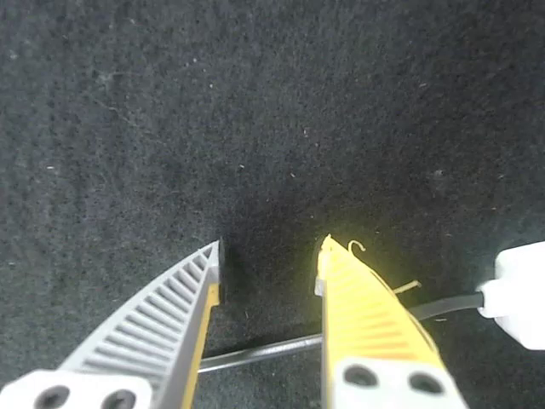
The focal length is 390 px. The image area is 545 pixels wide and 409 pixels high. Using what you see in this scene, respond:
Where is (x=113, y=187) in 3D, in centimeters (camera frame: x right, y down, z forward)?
(-4.7, -0.4, 12.1)

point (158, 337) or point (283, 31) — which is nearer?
point (158, 337)

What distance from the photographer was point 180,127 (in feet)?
0.388

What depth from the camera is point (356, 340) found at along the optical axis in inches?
3.17

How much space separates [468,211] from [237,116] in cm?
8.0

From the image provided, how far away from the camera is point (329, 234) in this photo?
0.125m

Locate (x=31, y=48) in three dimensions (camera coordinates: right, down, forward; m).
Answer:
(-0.068, -0.044, 0.113)

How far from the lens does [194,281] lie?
102 millimetres

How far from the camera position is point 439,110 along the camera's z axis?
0.119m

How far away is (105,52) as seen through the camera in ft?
0.374

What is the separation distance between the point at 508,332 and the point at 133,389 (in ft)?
0.371

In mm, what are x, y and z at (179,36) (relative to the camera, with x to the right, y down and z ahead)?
(-24, -48, 114)

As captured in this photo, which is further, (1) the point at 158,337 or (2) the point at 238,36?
(2) the point at 238,36

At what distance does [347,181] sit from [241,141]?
0.036 m

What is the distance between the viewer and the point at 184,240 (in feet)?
0.410

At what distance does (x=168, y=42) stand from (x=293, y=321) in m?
0.097

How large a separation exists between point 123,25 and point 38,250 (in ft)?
0.245

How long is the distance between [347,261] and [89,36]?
9.8 cm

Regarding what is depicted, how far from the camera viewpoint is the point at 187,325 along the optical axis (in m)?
0.089

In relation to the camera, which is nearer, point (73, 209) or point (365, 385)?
point (365, 385)

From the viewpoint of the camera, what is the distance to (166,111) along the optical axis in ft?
0.385
